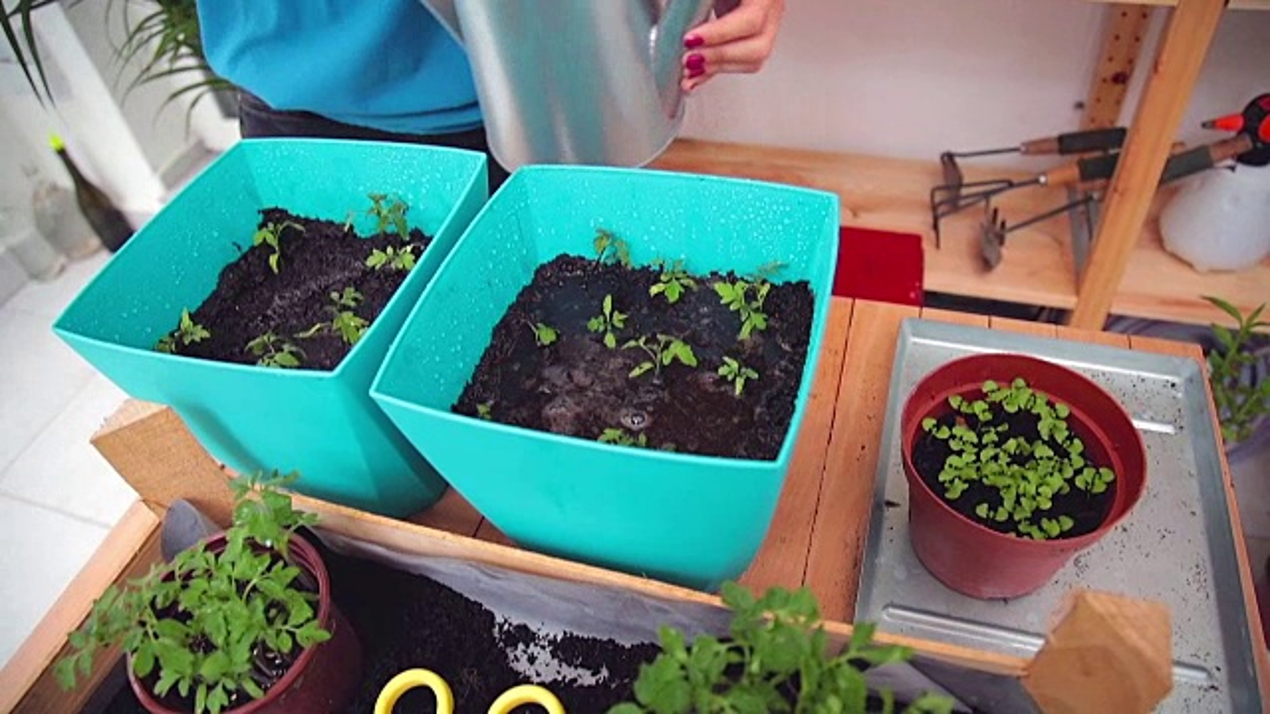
Need depth of the terracotta pot at 987,546 from the camera. Report lengths in inches. 27.4 inches
Give the depth of the surface at 566,119 relative to the camera. Report lengths in inches. 31.0 inches
How far from the camera would you say the surface at 1026,518 is? Report lengths in inches. 28.4 inches
Based on this photo, what's the distance between the surface at 505,566 and the terracotta pot at 987,546? Report lengths in inches. 12.2 inches
Looking from the camera, how much further away is the surface at 256,28 than the surface at 505,566? Report lengths in inches. 6.1 inches
